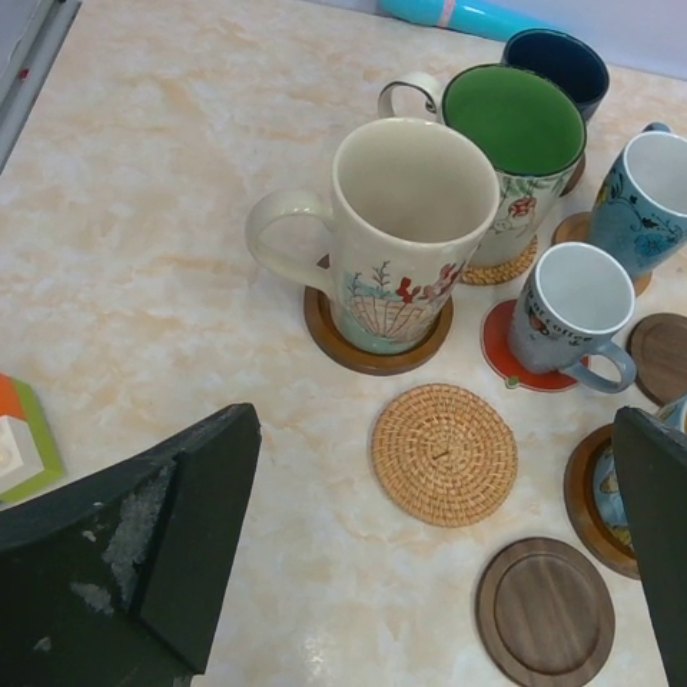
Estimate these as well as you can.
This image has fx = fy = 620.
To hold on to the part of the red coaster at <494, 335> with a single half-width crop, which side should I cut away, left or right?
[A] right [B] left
[B] left
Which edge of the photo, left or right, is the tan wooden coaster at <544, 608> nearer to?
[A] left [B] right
[B] right
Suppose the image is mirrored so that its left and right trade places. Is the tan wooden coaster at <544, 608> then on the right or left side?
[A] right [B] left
[B] left
